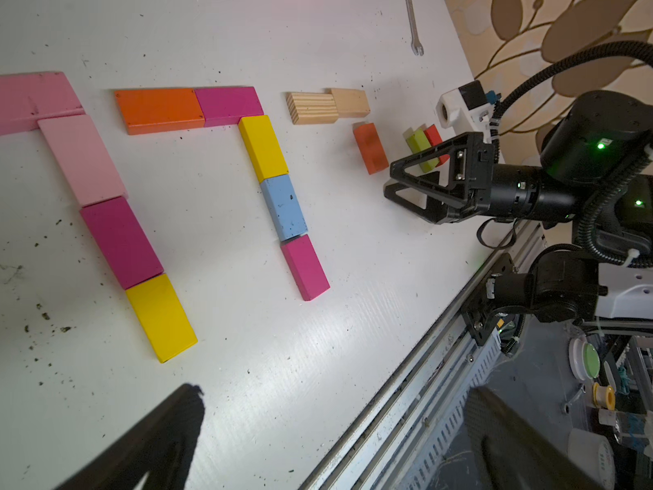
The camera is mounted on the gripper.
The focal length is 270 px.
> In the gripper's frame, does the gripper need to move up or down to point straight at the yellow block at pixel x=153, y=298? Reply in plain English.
It's down.
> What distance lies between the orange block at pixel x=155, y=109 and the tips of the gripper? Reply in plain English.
I'd put it at 253 mm.
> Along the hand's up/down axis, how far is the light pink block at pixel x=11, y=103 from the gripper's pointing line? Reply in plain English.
Looks like 85 mm up.
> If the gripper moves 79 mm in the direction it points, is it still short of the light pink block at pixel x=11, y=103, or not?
Yes.
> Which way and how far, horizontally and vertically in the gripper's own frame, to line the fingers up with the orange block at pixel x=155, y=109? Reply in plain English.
It's 150 mm left and 79 mm up in the gripper's frame.
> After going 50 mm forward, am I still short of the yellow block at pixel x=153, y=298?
Yes.
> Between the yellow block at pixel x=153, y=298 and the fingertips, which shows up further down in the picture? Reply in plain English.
The fingertips are further down in the picture.
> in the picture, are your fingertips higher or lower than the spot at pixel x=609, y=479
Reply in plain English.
In the picture, the fingertips appear higher than the spot at pixel x=609, y=479.
